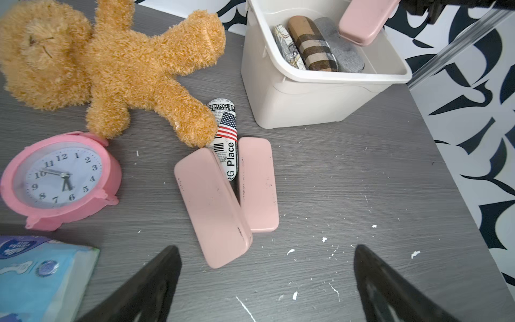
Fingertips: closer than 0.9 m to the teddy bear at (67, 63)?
yes

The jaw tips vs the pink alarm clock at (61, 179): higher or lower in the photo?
lower

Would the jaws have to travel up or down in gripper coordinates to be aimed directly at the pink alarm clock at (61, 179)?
down

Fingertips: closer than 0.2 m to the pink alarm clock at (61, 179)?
no

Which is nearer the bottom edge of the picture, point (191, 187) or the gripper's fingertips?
the gripper's fingertips

